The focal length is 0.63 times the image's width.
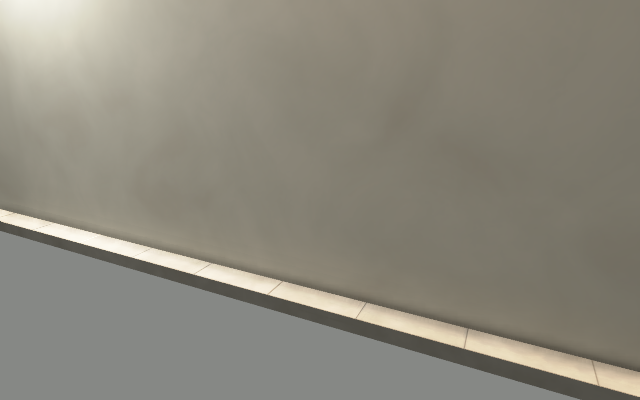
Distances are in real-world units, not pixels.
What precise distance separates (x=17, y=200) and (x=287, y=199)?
4.899 feet

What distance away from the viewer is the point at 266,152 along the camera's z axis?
1277 mm

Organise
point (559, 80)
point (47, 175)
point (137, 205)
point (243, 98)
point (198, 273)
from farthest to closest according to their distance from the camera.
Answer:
point (47, 175) > point (137, 205) > point (198, 273) > point (243, 98) > point (559, 80)

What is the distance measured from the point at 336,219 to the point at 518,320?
56.6 centimetres

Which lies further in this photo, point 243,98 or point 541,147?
point 243,98

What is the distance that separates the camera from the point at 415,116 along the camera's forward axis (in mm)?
1055

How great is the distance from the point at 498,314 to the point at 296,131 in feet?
2.507

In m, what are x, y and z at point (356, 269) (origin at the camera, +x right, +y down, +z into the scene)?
(0.112, 0.214, 1.250)

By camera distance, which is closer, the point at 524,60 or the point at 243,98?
the point at 524,60

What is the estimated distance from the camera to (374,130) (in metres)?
1.111

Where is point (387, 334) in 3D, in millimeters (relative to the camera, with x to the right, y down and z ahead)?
(191, 380, 1146)

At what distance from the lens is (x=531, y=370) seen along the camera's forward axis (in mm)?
998

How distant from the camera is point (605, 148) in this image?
0.900 m

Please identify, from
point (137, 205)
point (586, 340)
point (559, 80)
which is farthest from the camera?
point (137, 205)

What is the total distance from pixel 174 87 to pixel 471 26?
0.940 metres

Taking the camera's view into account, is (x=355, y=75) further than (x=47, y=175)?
No

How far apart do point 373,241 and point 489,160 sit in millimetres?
393

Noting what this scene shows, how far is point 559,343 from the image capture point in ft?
3.447

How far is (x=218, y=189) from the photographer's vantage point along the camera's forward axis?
1399mm

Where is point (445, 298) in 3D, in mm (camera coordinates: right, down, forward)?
(356, 279, 1151)

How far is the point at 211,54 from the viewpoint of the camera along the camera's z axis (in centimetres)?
126.9

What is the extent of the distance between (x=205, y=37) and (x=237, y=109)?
24.0 cm

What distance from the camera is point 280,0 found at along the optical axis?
1.128 meters
